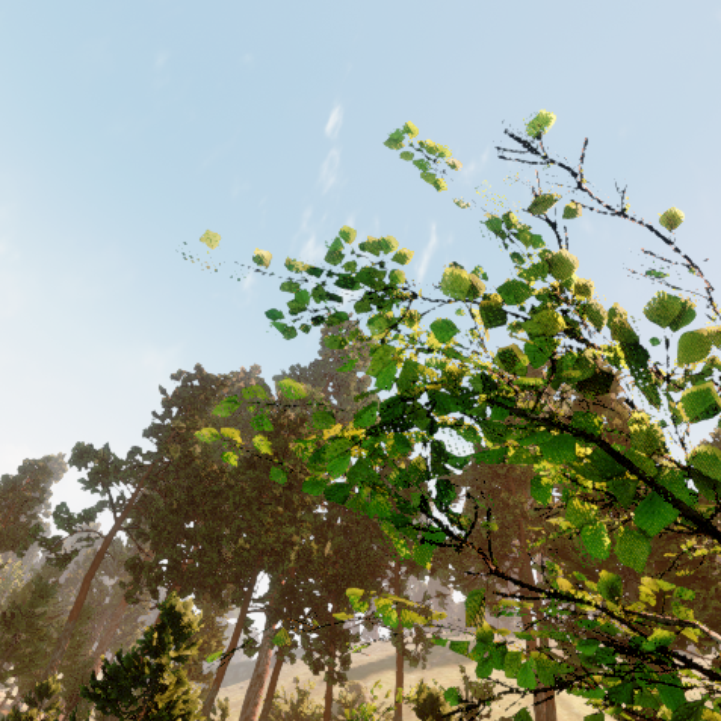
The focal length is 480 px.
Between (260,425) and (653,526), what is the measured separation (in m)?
3.24

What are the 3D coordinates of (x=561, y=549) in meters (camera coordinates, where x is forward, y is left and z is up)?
(32.12, -12.97, -12.45)

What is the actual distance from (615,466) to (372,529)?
128 ft

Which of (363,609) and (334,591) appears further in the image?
(334,591)

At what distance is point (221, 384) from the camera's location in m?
52.6

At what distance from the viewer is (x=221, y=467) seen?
4282 centimetres

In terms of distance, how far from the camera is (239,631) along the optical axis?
3402 centimetres

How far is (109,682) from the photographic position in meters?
13.5

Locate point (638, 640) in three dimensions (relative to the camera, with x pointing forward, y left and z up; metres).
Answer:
(4.43, -2.48, -2.53)

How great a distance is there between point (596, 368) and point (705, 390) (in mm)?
701

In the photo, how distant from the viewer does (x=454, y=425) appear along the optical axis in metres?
3.97

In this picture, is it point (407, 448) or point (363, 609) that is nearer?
point (407, 448)

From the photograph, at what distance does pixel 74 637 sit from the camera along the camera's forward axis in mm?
44315

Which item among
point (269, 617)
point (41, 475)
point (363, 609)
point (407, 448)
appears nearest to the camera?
point (407, 448)

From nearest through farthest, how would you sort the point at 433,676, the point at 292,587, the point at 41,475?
the point at 292,587 → the point at 41,475 → the point at 433,676

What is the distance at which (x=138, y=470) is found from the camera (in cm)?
4728

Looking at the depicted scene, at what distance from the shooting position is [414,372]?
3.44 meters

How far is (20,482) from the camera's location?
5231cm

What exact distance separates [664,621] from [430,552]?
5.07 m

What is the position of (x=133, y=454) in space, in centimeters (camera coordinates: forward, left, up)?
(4569, 2260, -938)

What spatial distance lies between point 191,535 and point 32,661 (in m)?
17.4

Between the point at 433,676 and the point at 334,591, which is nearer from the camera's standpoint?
the point at 334,591

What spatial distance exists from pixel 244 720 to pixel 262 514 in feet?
74.5
